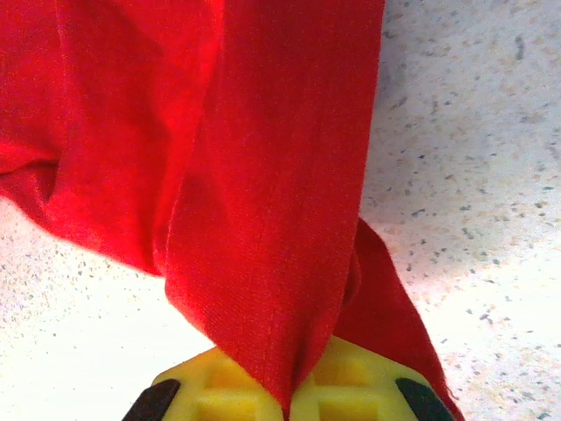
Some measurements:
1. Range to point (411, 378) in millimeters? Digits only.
62
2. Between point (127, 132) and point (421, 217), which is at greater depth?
point (127, 132)
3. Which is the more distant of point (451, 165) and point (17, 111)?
point (17, 111)
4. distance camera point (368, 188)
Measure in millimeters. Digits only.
151
